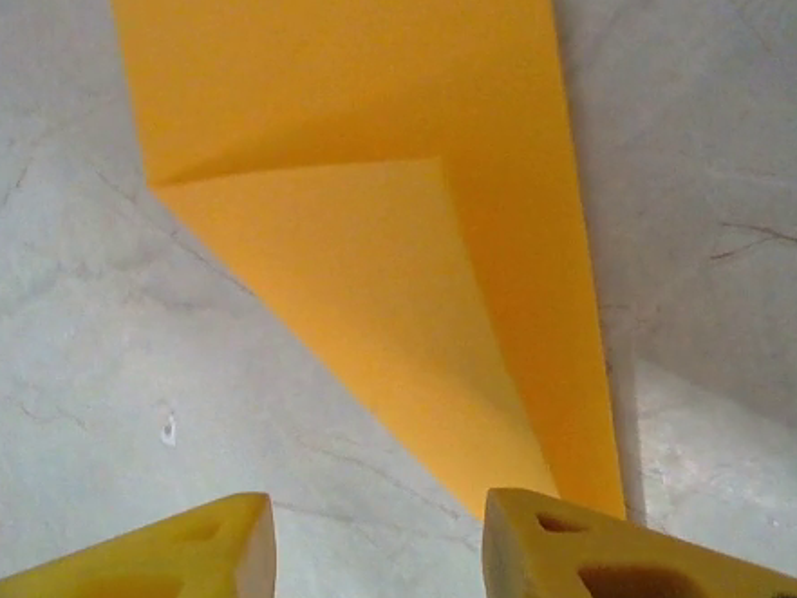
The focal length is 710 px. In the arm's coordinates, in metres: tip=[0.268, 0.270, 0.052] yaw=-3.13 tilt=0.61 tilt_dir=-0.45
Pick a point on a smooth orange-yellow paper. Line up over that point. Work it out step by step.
Smooth orange-yellow paper: at (331, 2)
Spot straight below the gripper: (496, 419)
Gap right in the image ≈ -0.032 m
Gap up in the image ≈ 0.073 m
Image right, in the arm's axes = (cos(yaw), sin(yaw)) = (cos(-3.13), sin(-3.13)) = (-1.000, -0.012)
Image up, in the arm's axes = (-sin(yaw), cos(yaw)) = (0.012, -1.000)
Move = gap right × image right + gap up × image up = -0.032 × (-1.000, -0.012) + 0.073 × (0.012, -1.000) = (0.033, -0.073) m
New position = tip + move = (0.268, 0.270) + (0.033, -0.073) = (0.301, 0.197) m
Length of the move = √(0.033² + (-0.073)²) = 0.080 m
Lined up before moving (within 0.02 m)? 0.080 ≥ 0.02, so no
